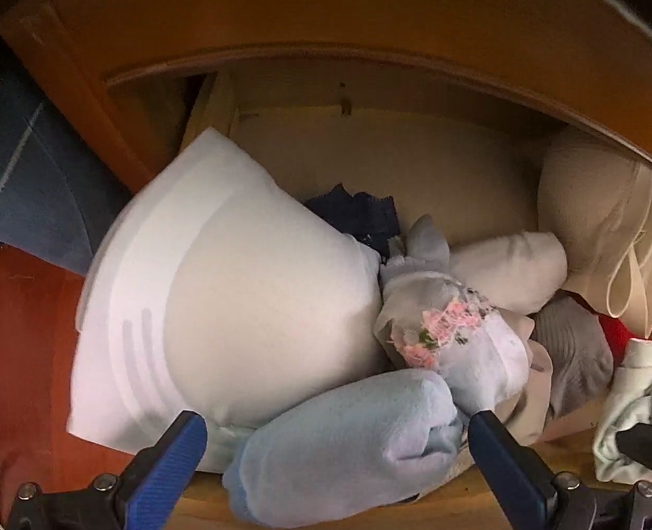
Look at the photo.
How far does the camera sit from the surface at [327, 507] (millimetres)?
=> Approximately 91 millimeters.
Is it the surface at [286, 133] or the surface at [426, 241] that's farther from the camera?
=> The surface at [286, 133].
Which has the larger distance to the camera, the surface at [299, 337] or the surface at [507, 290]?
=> The surface at [507, 290].
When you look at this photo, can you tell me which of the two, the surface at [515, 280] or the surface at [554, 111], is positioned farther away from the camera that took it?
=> The surface at [515, 280].
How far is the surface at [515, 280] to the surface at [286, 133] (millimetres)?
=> Approximately 203 millimeters.
